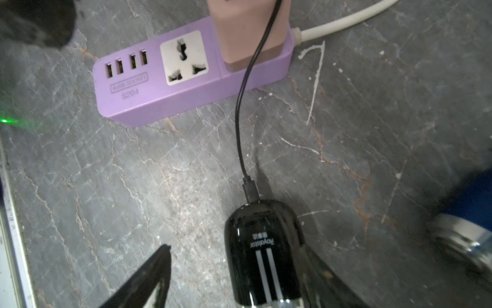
<question>How far past the fingertips, in the pointing direction, is the pink adapter at pixel column 233, row 32 (centimetres)? A rough figure will do. Write numbers in words.</question>
<answer>Five centimetres.</answer>
<question>In the left-right direction, how far is the purple power strip at pixel column 149, row 101 from the fingers (centimetres)? A rough figure will do. Write numbers in words.</question>
<answer>Left seven centimetres.</answer>
<question>You're looking through the wrist camera. How would you move to aim straight at the pink adapter at pixel column 233, row 32 (centimetres)? A rough figure will do. Write numbers in words.</question>
<answer>Left zero centimetres; up ten centimetres.</answer>
<question>Advance the TCP 5 centimetres along its approach direction: would it remain short of the purple power strip at pixel column 149, row 101? Reply YES or NO.</question>
<answer>YES.</answer>
<question>to reach the black electric shaver at pixel column 262, row 240 do the jaws go right? Reply YES or NO.</question>
<answer>YES.</answer>
